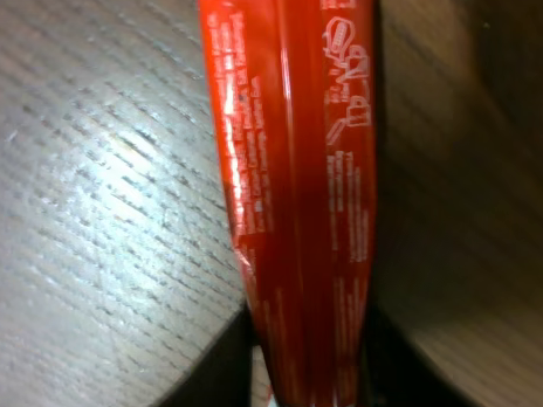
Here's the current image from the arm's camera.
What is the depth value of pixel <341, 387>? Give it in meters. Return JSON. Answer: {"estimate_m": 0.080}
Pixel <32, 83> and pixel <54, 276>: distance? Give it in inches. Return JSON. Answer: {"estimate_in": 1.8}
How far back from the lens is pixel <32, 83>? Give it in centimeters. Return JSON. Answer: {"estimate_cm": 7.7}
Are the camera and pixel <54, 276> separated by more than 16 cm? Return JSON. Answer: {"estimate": false}
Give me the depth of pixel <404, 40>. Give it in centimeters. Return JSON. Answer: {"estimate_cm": 6.9}
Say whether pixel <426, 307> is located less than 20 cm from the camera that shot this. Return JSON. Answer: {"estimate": true}
